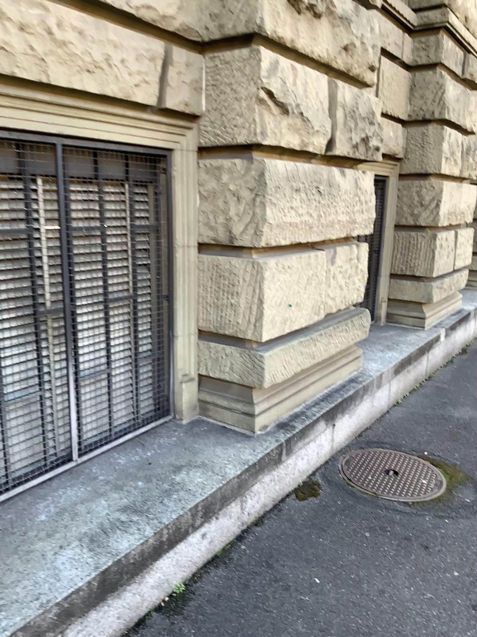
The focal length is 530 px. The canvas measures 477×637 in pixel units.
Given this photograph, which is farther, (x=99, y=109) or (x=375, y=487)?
(x=375, y=487)

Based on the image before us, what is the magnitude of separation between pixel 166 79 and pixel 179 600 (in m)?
2.35

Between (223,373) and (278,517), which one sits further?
(223,373)

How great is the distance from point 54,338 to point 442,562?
83.0 inches

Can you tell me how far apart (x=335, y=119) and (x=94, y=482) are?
2.49 metres

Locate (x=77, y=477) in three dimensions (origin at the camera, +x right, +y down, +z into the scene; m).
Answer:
(-0.74, 0.77, 2.44)

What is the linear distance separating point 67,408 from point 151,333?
2.01ft

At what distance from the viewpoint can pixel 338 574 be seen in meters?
2.35

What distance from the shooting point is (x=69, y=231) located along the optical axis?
250cm

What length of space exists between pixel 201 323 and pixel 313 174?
1088 mm

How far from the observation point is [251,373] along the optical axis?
114 inches

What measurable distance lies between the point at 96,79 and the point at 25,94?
0.32m

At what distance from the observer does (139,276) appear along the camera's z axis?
2879mm

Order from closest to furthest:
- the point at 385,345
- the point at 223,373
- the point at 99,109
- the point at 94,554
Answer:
1. the point at 94,554
2. the point at 99,109
3. the point at 223,373
4. the point at 385,345

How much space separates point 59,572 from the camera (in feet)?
6.00

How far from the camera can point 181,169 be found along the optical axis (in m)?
2.79

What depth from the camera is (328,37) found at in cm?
316

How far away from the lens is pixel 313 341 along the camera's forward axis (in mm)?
3336

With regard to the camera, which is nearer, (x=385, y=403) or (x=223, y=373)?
(x=223, y=373)

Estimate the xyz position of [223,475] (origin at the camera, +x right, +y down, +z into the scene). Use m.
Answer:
(-0.07, 0.78, 2.53)

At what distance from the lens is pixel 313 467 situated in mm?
3258

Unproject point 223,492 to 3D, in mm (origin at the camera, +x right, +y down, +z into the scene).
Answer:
(-67, 869, 2531)

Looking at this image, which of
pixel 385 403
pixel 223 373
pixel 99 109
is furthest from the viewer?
pixel 385 403
